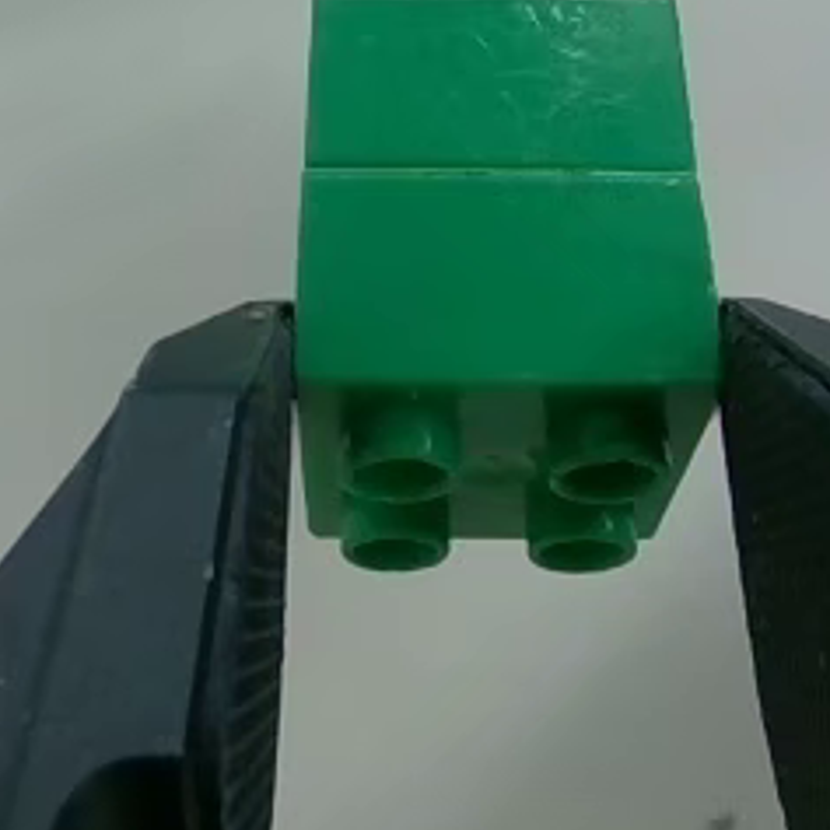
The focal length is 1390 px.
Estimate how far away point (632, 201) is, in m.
0.100
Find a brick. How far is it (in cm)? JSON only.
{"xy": [506, 271], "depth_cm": 9.7}
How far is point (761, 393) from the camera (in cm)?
8.6
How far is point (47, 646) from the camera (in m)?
0.062
